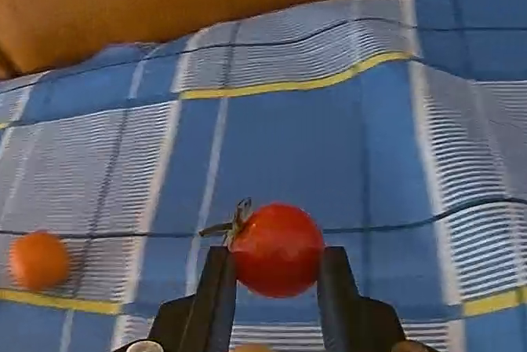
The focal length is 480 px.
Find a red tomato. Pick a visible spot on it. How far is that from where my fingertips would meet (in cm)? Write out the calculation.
Where the fingertips would meet: at (280, 264), depth ≈ 12.9 cm
Red tomato: at (278, 250), depth ≈ 12.3 cm
Forward = object depth − fingertip depth = 12.3 − 12.9 = -0.6 cm
Right of the fingertips ≈ 0.0 cm
Down from the fingertips ≈ -0.6 cm
Straight-line distance = √(forward² + right² + down²) = √((-0.6)² + 0.0² + (-0.6)²) = 0.8 cm
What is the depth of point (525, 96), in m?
0.262
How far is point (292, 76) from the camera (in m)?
0.321
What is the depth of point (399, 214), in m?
0.236
